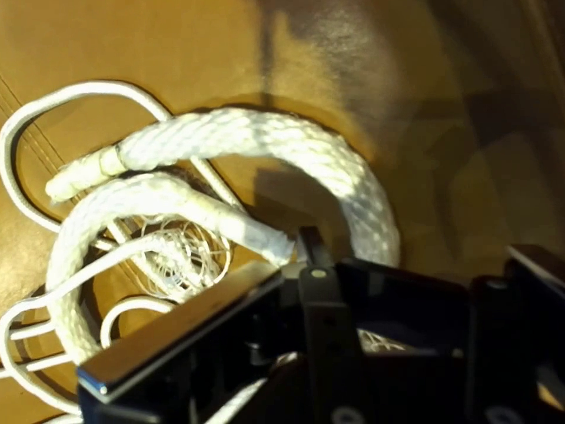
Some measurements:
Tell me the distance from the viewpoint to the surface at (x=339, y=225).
200 mm
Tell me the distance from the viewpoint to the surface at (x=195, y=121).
188 mm
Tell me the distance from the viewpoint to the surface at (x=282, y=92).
182 mm
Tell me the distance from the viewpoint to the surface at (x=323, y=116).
181 mm
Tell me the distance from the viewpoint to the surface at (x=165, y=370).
90 mm
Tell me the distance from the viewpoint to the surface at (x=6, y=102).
220 mm
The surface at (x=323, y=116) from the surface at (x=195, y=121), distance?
55 mm
